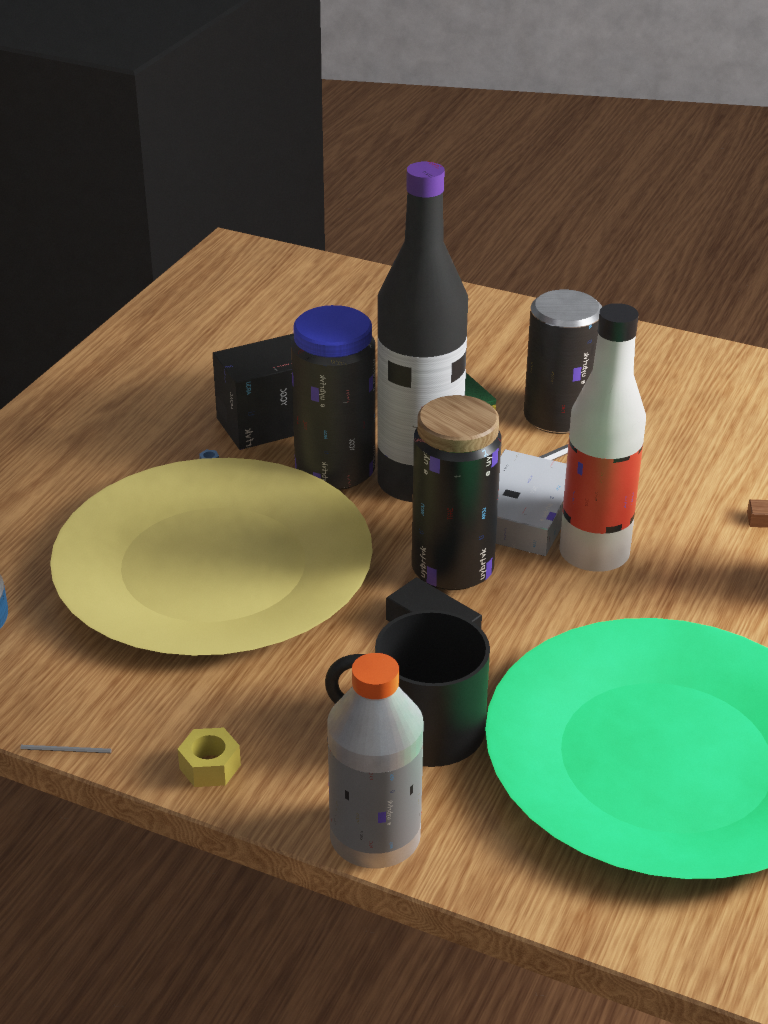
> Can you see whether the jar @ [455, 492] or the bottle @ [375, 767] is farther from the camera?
The jar.
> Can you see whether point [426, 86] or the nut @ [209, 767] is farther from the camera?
Point [426, 86].
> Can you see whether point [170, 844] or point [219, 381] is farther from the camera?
Point [170, 844].
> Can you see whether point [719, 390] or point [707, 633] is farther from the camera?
Point [719, 390].
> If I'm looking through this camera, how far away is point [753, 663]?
Approx. 1.25m.
